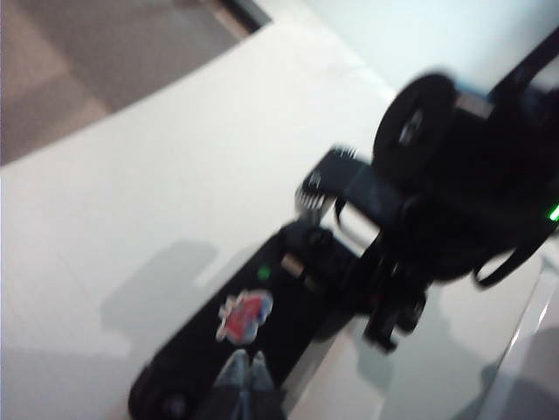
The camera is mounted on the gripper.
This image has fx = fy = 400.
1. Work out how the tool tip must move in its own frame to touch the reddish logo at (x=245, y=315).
1.0 in left, 5.5 in down, 6.5 in forward
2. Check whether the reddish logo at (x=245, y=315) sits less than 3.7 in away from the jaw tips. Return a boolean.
False
